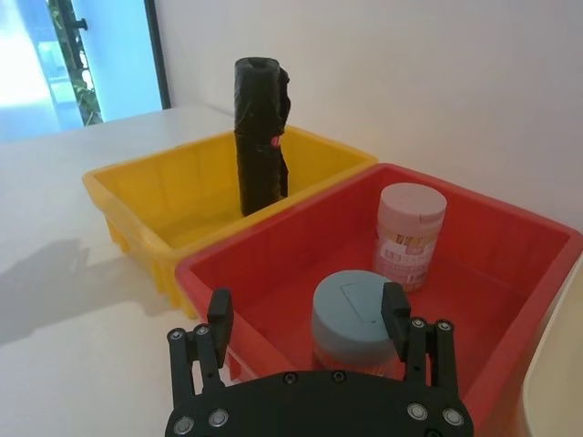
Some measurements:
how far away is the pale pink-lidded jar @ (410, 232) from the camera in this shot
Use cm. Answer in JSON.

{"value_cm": 26.3}

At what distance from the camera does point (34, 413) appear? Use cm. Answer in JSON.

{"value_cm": 22.1}

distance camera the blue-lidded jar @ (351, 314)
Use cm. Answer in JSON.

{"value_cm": 17.6}

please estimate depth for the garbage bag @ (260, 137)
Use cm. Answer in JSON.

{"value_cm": 33.6}

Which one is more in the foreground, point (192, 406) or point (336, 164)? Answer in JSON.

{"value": "point (192, 406)"}

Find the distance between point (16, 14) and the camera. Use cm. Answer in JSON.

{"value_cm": 202.5}

